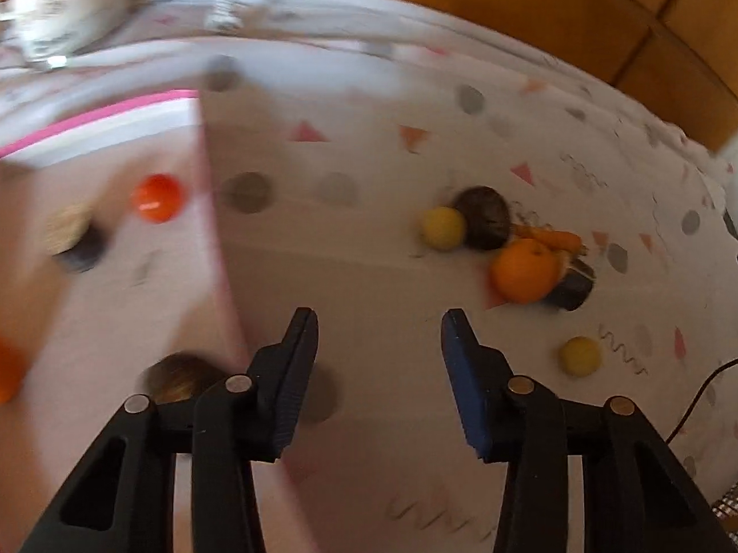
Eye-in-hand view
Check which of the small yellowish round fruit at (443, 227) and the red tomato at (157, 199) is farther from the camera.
the small yellowish round fruit
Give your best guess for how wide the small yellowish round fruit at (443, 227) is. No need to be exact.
1 in
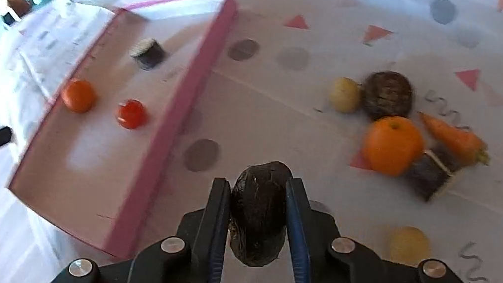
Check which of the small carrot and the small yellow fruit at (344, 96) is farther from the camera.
the small yellow fruit
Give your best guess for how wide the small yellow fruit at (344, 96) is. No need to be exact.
1 in
